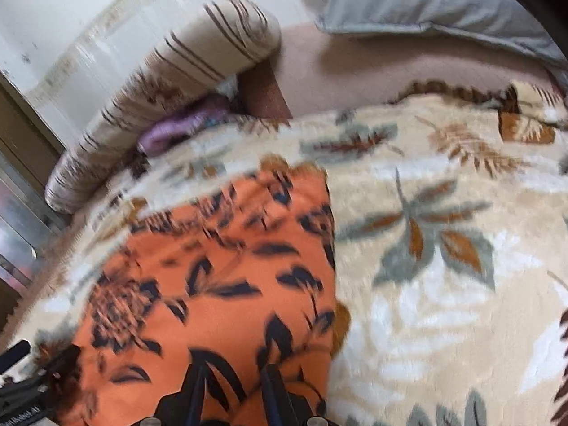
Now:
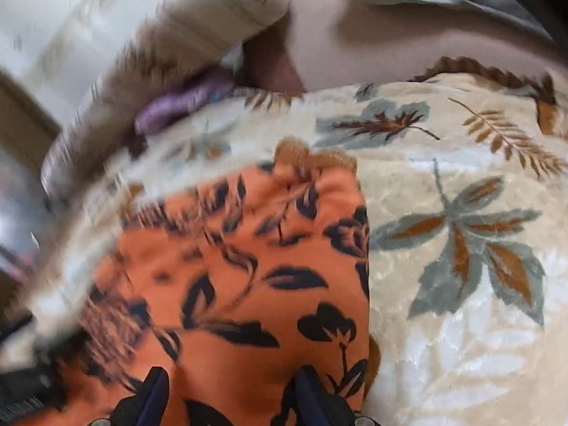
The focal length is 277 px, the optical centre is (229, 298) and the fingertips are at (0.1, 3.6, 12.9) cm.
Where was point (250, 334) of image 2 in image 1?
[241, 291]
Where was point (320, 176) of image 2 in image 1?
[294, 178]
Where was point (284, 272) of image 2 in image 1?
[265, 248]
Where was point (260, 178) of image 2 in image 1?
[247, 183]
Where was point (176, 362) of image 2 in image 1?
[183, 321]
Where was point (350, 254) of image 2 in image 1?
[318, 236]
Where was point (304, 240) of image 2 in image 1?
[282, 227]
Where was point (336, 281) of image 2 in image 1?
[307, 254]
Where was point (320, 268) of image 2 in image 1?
[294, 245]
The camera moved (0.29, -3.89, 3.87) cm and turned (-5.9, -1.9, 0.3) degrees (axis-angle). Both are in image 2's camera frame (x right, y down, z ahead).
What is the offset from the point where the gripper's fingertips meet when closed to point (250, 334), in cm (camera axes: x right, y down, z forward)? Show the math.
Same point in image 1: (241, 291)
Lens distortion: small
Corrected for the turn = (241, 291) rotated by (5.9, 1.9, -0.3) degrees = (250, 262)
Disparity in y = 262 − 334 = -72 px
Pixels from centre = 262 − 298 = -36 px
Depth = (focal length × move down − pixels from centre × move ahead) ÷ disparity = (277 × (-3.89) − (-36) × 3.87) ÷ (-72) = (-1077.53 − (-139.32)) ÷ (-72) = -938.21 ÷ (-72) = 13.0 cm
Right of the camera = (x − centre x) × depth ÷ focal length = (250 − 229) × 13.0 ÷ 277 = 1.0 cm
Down from the camera = (y − centre y) × depth ÷ focal length = (334 − 298) × 13.0 ÷ 277 = 1.7 cm
Offset = (right, down, depth) − fingertips = (1.0, 1.7, 13.0) − (0.1, 3.6, 12.9) = (0.9, -1.9, 0.1) cm
Between the fingers? no
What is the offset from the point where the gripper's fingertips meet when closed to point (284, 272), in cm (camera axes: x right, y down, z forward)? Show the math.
Same point in image 1: (265, 248)
Lens distortion: small
Corrected for the turn = (265, 248) rotated by (5.9, 1.9, -0.3) degrees = (275, 217)
Disparity in y = 217 − 272 = -55 px
Pixels from centre = 217 − 298 = -81 px
Depth = (focal length × move down − pixels from centre × move ahead) ÷ disparity = (277 × (-3.89) − (-81) × 3.87) ÷ (-55) = (-1077.53 − (-313.47)) ÷ (-55) = -764.06 ÷ (-55) = 13.9 cm
Right of the camera = (x − centre x) × depth ÷ focal length = (284 − 229) × 13.9 ÷ 277 = 2.8 cm
Down from the camera = (y − centre y) × depth ÷ focal length = (272 − 298) × 13.9 ÷ 277 = -1.3 cm
Offset = (right, down, depth) − fingertips = (2.8, -1.3, 13.9) − (0.1, 3.6, 12.9) = (2.7, -4.9, 1.0) cm
Between the fingers? no
